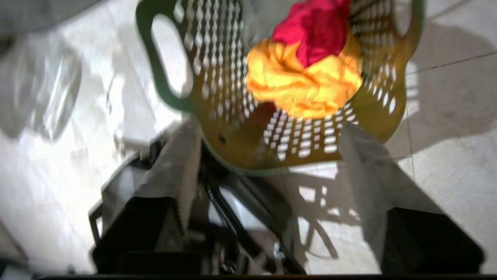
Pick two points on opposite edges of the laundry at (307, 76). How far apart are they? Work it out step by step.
Physical size ≈ 22.0 cm
Endpoints: (246, 84), (361, 70)
Apparent size = √((361 − 246)² + (84 − 70)²) = 116 px
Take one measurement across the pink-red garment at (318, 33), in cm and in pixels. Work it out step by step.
Physical size ≈ 14.0 cm
Endpoints: (273, 33), (346, 33)
Apparent size = 346 − 273 = 73 px
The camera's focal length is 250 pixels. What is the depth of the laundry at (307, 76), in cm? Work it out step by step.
Depth = focal length × physical size ÷ apparent size = 250 × 22.0 ÷ 116 = 47.4 cm
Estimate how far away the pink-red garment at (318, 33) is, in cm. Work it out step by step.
Depth = focal length × physical size ÷ apparent size = 250 × 14.0 ÷ 73 = 47.9 cm
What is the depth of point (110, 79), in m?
0.78
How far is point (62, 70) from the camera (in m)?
0.82
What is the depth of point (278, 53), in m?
0.48
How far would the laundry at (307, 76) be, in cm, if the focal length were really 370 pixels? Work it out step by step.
Depth = focal length × physical size ÷ apparent size = 370 × 22.0 ÷ 116 = 70.2 cm
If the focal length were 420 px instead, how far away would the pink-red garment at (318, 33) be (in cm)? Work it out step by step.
Depth = focal length × physical size ÷ apparent size = 420 × 14.0 ÷ 73 = 80.5 cm
